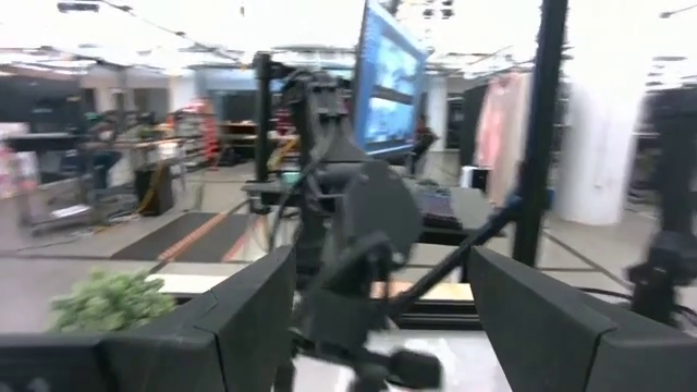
In the real scene, point (552, 69) and point (579, 271) are separated by 2.83 metres, point to point.
Taking depth into account, point (28, 267) and point (54, 264) are 0.16 metres apart.
The straight-line distance between point (19, 289) and point (49, 233) is 1.18 metres.
Looking through the camera, point (28, 267) is about 2.79 metres away.
In camera coordinates, point (579, 271) has a depth of 2.77 metres.
